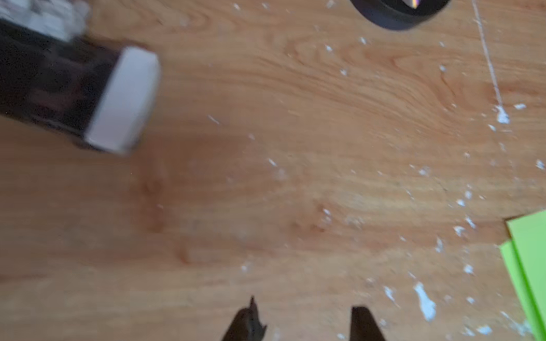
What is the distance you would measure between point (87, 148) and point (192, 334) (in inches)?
3.98

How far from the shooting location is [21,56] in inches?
6.66

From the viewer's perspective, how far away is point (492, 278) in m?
0.225

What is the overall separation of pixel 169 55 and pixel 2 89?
77 millimetres

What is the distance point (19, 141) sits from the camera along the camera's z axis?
17.8cm

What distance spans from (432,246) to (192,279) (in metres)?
0.145

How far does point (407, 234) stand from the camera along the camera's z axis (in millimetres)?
217

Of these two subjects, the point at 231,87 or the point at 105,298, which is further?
the point at 231,87

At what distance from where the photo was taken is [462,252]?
0.223 meters

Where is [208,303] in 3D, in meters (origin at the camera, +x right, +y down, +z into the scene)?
(-0.032, 0.062, 0.187)

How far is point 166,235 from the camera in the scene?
0.614 ft

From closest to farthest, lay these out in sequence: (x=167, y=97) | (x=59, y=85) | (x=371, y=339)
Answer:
(x=371, y=339), (x=59, y=85), (x=167, y=97)

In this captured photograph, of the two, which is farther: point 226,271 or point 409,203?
point 409,203

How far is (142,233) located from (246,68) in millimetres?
103

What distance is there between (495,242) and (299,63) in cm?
17.2

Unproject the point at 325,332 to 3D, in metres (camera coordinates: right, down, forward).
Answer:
(0.030, 0.082, 0.198)

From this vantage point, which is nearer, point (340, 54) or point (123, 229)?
point (123, 229)

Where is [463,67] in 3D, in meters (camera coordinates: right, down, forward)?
(0.144, -0.073, 0.245)

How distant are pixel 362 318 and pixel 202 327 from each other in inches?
4.61

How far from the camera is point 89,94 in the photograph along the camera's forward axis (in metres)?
0.172

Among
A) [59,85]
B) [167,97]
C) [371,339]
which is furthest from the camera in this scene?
[167,97]

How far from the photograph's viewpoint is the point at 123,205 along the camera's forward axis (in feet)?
0.605

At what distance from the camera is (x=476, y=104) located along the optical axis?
9.57 inches
